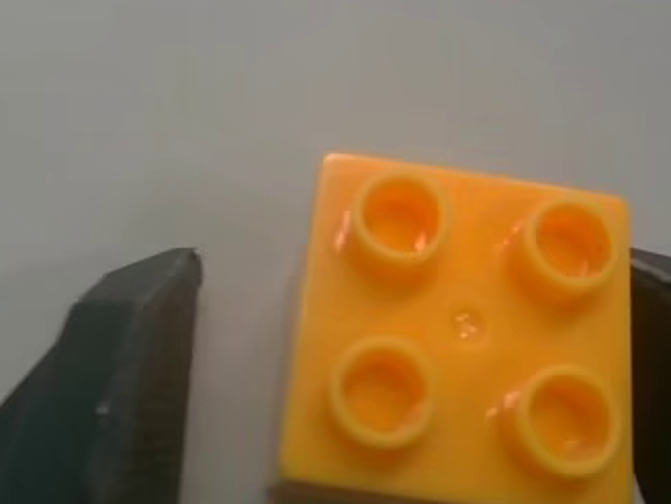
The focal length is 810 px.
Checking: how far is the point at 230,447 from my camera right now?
9.8 centimetres

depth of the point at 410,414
7.7 centimetres

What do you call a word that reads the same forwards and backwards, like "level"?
A word that reads the same in both directions is called a palindrome.

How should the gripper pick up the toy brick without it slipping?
Close the jaws evenly on two opposite flat sides and squeeze gently but firmly.

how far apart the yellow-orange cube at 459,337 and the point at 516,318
0.6 centimetres

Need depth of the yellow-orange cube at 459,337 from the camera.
8.0 centimetres

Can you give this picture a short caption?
Toy brick between dark gripper jaws

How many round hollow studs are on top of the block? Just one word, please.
Four

